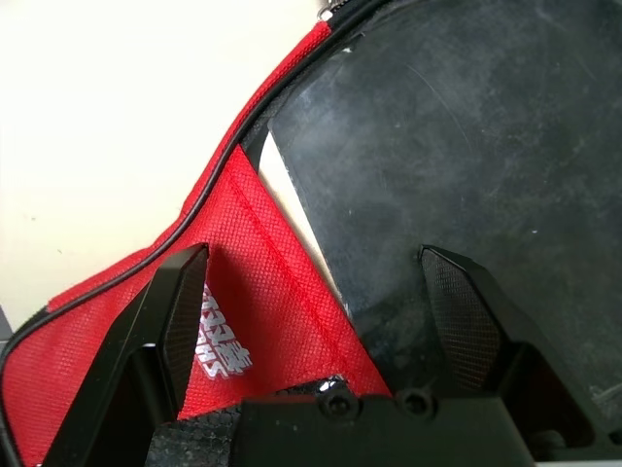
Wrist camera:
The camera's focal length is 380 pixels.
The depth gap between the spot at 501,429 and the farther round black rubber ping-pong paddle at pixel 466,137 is 8.3 centimeters.
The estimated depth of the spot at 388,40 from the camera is 15.0 centimeters.
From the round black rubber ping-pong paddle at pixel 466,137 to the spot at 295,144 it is 6.5 centimeters.
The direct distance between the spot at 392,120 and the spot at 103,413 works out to 13.0 centimeters.
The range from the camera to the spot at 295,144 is 15.2 centimeters.
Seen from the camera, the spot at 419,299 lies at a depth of 14.2 centimeters.
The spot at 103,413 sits 6.6 centimeters from the camera.
